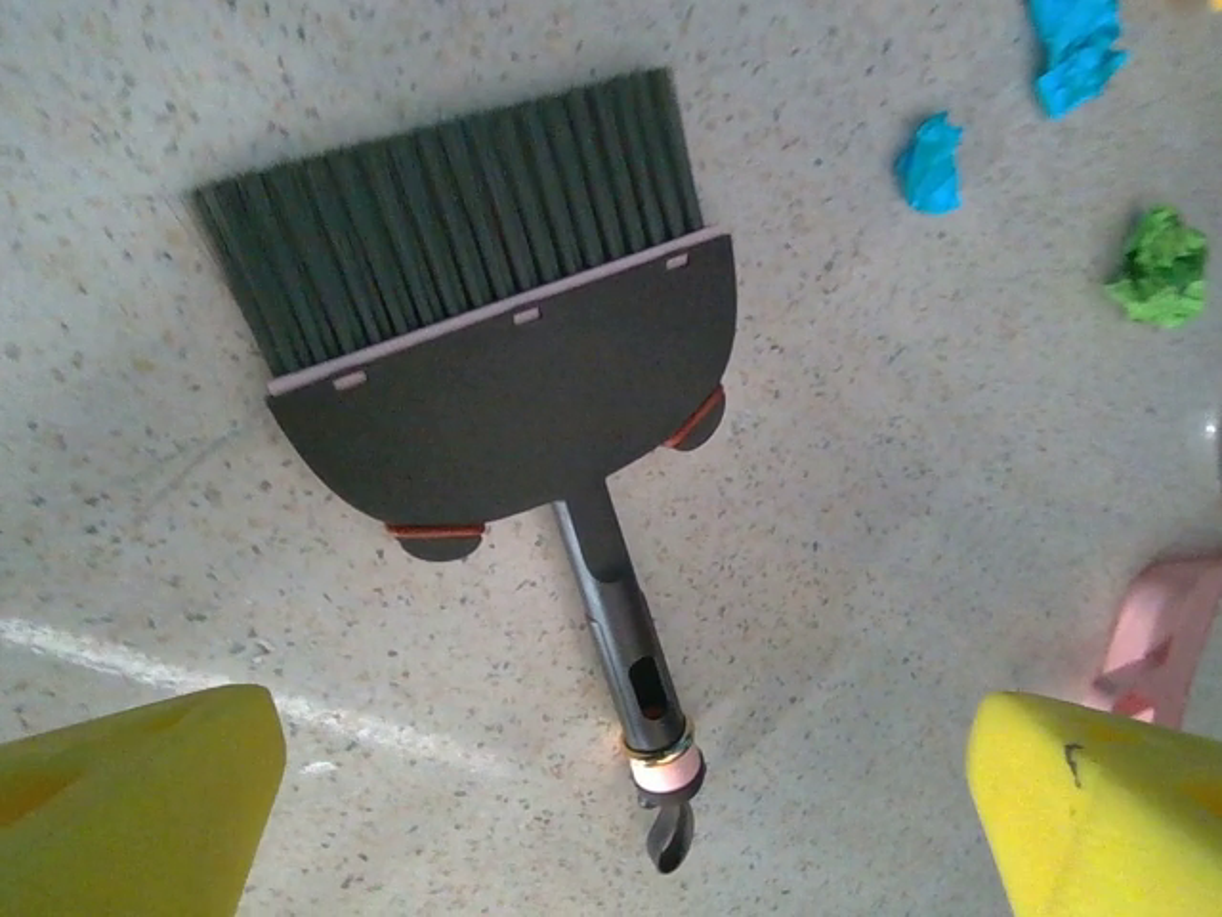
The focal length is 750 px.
Operator: Planning a pinch grasp on the green scrap: how wide is it? Roughly is fine.
Robot: ~4 cm
